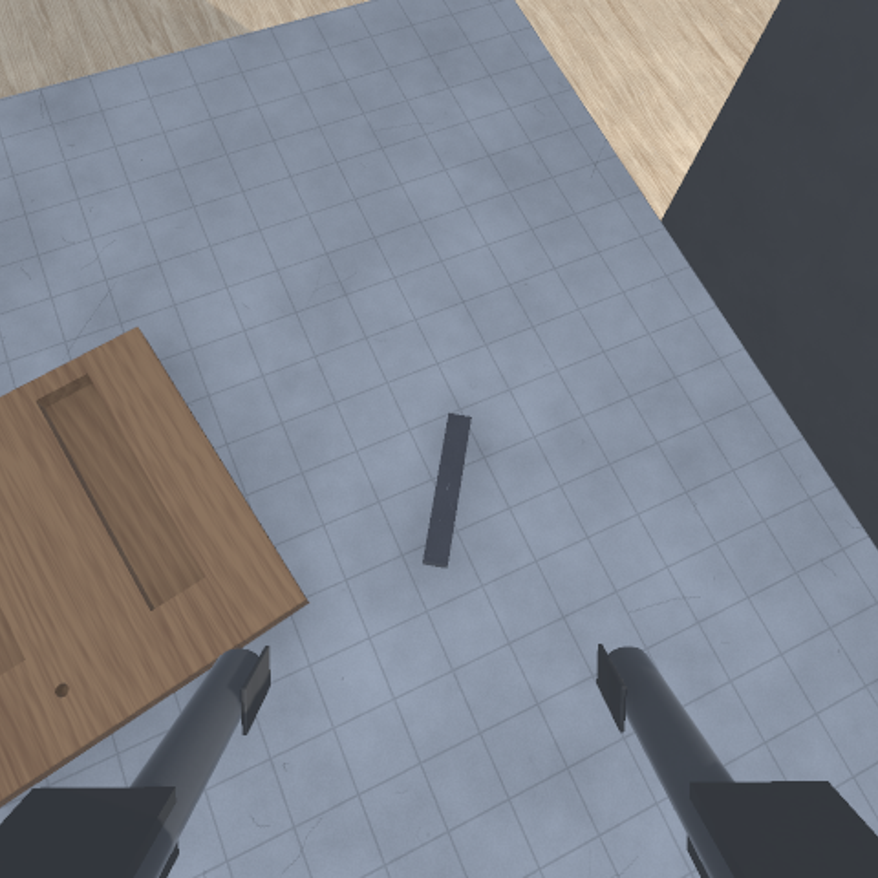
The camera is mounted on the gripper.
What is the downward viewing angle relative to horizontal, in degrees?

69

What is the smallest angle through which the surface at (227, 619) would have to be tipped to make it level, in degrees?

0

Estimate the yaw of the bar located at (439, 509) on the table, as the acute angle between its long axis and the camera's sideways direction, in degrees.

81

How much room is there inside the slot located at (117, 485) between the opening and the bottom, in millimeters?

9

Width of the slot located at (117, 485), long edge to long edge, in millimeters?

26

